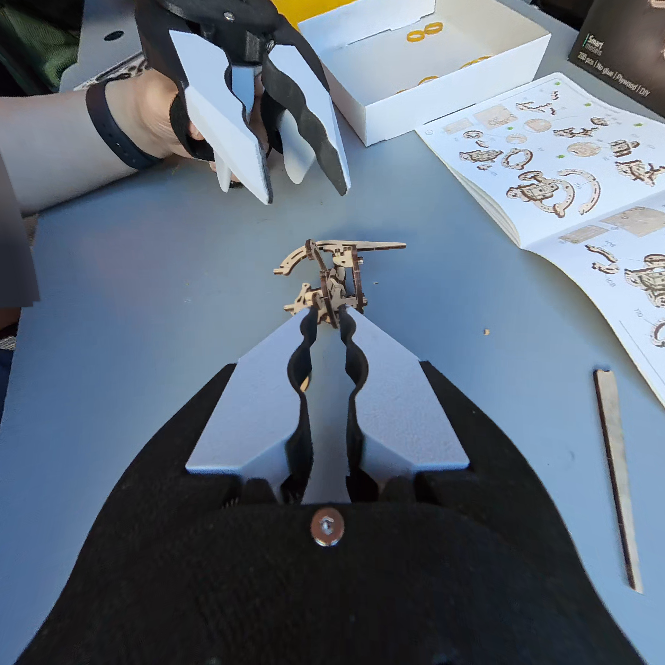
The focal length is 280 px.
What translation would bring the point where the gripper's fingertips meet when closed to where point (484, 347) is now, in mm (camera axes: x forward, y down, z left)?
(15, 22, -94)

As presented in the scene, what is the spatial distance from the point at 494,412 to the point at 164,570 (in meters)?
0.159

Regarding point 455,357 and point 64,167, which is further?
point 64,167

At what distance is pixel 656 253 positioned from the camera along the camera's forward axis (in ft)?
0.531

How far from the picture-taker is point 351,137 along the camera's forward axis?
26.6 centimetres

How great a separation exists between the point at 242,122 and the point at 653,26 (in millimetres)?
311

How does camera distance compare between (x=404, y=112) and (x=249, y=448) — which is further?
(x=404, y=112)

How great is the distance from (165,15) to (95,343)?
20.7 centimetres

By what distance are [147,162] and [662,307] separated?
1.300ft

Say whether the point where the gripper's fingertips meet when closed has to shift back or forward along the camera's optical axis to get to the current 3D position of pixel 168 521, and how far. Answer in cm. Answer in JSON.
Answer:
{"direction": "back", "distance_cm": 9.9}

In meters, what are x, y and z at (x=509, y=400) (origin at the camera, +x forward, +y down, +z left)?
(0.155, 0.038, -0.098)

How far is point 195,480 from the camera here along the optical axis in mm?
62

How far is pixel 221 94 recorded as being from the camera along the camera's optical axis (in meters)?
0.139

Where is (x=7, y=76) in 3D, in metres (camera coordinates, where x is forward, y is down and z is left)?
(0.666, -0.612, 0.776)

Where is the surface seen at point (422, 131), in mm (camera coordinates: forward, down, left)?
(252, -182, -81)

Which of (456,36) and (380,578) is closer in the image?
(380,578)

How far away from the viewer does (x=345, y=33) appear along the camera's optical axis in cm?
32.4

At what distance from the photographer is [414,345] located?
17.6cm

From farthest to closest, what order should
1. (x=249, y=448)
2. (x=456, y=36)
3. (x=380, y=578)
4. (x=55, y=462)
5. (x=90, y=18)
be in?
(x=90, y=18) > (x=456, y=36) > (x=55, y=462) > (x=249, y=448) > (x=380, y=578)

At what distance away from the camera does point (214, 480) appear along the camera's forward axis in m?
0.062

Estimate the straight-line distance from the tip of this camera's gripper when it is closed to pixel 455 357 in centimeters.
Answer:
8.2

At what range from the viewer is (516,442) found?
0.146 metres

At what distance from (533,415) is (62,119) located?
41.0cm

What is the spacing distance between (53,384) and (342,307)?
0.222 meters

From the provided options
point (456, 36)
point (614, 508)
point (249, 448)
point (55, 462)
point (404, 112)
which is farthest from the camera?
point (456, 36)

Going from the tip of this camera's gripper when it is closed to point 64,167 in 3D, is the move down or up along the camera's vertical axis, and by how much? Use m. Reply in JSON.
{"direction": "up", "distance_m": 0.136}

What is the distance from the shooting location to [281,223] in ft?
0.767
